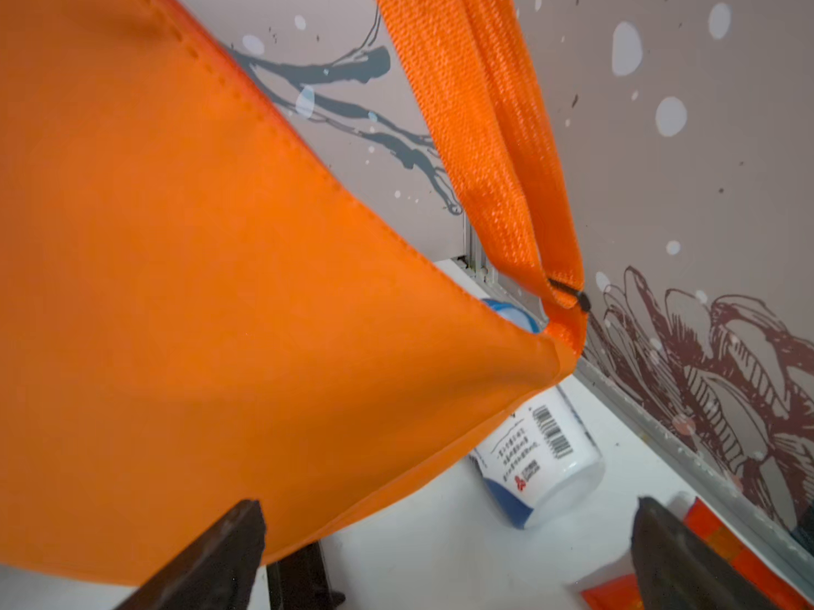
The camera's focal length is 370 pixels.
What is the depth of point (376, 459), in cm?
15.9
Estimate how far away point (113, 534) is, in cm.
12.7
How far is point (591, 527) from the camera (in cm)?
22.0
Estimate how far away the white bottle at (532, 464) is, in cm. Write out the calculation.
Physical size ≈ 6.3 cm
Opposite edges: (491, 491), (586, 430)
Size in pixels = √((586 − 491)² + (491 − 430)²) = 113 px
Depth = focal length × physical size ÷ size in pixels = 370 × 6.3 ÷ 113 = 20.6 cm
